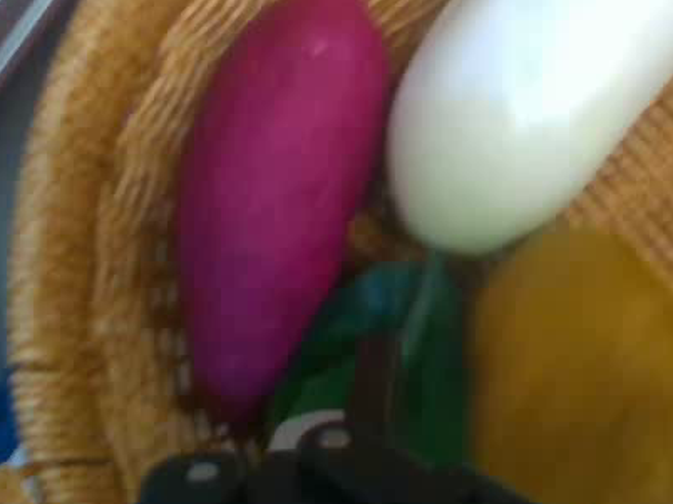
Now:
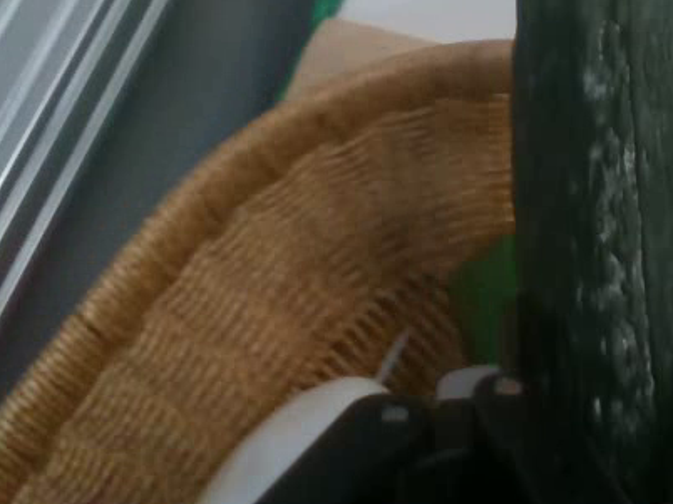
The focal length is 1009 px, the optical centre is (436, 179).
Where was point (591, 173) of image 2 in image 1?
out of view
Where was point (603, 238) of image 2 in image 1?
out of view
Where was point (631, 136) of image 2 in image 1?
out of view
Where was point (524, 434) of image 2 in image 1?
on the gripper
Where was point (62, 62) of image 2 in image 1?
out of view
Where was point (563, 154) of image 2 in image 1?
out of view
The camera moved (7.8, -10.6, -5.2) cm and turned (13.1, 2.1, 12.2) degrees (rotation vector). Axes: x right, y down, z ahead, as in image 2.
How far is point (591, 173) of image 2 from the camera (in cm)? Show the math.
In image 1: out of view, so can't triangulate
Estimated depth ≈ 15.5 cm
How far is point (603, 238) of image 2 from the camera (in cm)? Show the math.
In image 1: out of view, so can't triangulate
Estimated depth ≈ 15.5 cm
